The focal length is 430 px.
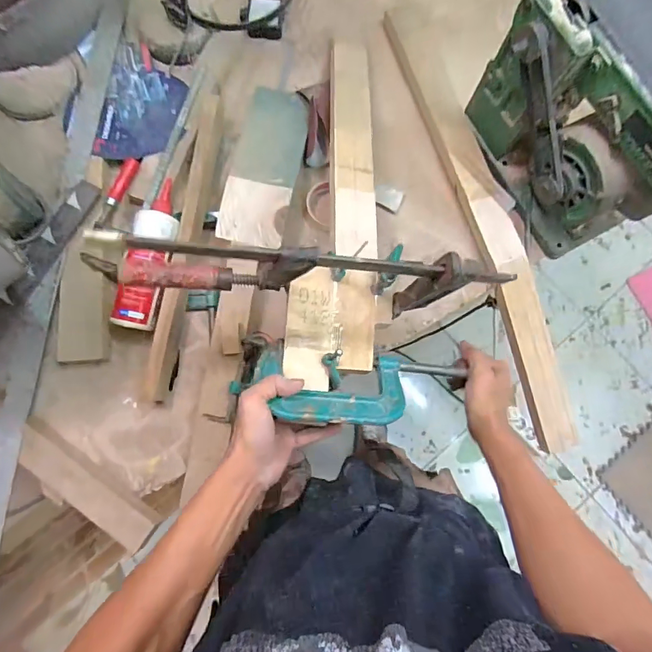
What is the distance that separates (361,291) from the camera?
0.525m

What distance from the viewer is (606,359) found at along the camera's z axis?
1.364 metres

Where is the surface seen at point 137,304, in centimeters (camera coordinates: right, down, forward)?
(-28.6, -3.3, 65.2)

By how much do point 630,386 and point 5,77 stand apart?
5.743 ft

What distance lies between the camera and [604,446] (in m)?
1.326

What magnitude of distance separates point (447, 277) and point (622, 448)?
128.7 centimetres

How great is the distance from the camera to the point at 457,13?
0.774 m

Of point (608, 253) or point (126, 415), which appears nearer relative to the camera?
point (126, 415)

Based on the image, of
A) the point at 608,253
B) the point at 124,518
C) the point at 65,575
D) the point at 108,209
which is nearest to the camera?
the point at 124,518

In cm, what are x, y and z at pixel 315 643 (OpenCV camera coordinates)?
(-0.6, 16.7, 22.5)

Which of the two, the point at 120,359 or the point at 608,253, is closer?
the point at 120,359

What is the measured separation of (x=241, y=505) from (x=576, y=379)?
51.16 inches

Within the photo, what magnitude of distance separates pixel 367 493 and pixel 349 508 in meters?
0.044

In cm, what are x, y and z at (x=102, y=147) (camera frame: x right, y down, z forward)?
(-38.1, -30.4, 73.3)

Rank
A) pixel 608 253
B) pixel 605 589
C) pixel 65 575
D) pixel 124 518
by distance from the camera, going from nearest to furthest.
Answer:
pixel 605 589
pixel 124 518
pixel 65 575
pixel 608 253

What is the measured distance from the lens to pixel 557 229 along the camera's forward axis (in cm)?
69.8

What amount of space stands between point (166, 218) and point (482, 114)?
53.7 centimetres

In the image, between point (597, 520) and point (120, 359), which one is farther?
point (597, 520)

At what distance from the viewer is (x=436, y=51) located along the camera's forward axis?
0.761 metres

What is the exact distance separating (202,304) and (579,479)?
1261 millimetres

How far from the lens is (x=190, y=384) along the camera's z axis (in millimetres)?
681

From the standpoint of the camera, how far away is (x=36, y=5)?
70.7cm

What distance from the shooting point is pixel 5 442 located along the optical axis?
61.8 centimetres
